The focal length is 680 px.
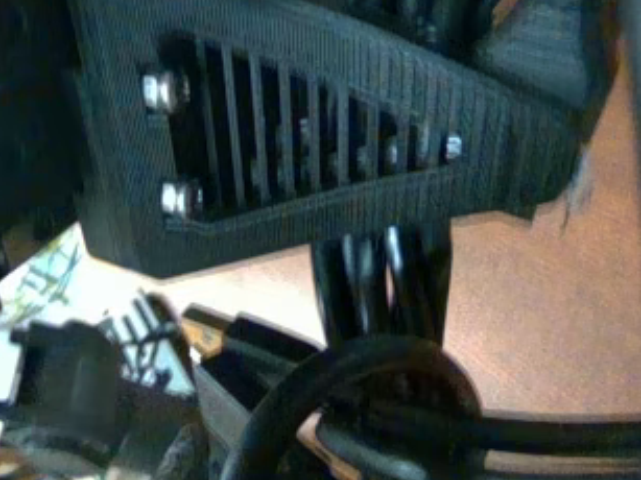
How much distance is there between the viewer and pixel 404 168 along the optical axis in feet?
0.361

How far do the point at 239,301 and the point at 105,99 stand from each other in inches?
18.34

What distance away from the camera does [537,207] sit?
108mm

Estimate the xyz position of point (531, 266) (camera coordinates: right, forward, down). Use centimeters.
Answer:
(11.5, 39.1, 1.4)

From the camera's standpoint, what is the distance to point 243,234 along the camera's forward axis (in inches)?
4.80

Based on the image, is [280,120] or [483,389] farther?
[483,389]

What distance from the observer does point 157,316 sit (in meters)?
0.600

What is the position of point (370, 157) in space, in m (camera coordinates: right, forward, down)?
(0.008, 0.111, -0.013)

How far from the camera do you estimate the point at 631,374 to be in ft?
1.091

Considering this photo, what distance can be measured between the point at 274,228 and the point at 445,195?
30 millimetres

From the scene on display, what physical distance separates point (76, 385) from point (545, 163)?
37.5 centimetres

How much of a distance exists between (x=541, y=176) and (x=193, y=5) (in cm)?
5.8

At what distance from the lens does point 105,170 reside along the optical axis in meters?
0.119

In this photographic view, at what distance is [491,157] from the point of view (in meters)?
0.105

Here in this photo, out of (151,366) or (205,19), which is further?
(151,366)

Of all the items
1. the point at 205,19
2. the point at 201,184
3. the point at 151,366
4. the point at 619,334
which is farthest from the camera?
the point at 151,366

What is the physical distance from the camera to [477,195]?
10.9cm

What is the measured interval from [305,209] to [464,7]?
1.61 inches

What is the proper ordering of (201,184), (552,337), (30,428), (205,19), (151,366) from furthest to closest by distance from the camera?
(151,366) > (30,428) > (552,337) > (201,184) > (205,19)

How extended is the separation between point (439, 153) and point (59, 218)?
0.071 m

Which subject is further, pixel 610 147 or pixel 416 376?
pixel 610 147

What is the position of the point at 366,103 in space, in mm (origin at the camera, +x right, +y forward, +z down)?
(7, 105, -21)

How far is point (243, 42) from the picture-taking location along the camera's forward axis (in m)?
0.101
